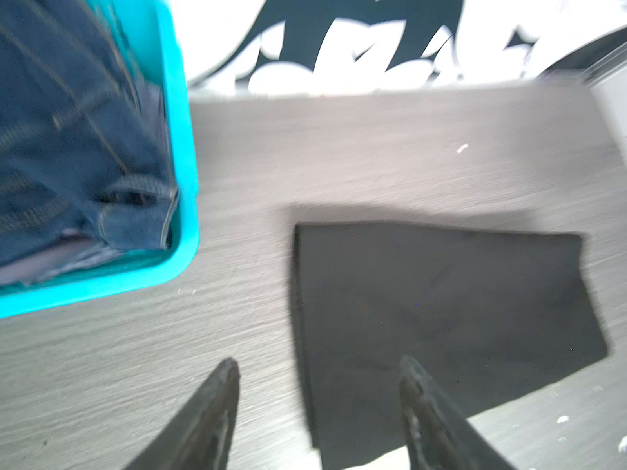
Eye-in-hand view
Input: Which half of the picture (left or right) would you mask so that the pale skirt seen at [31, 268] disappears?
[1] right
[2] left
Output: 2
Input: To blur out the denim skirt seen at [31, 142] for privacy, which half of the image should I blur, right or left?
[1] right
[2] left
Output: 2
Input: If a tag for the gripper must sit beside it facing away from the denim skirt seen at [31, 142], should it go on the gripper's right or left side?
[1] left
[2] right
Output: 2
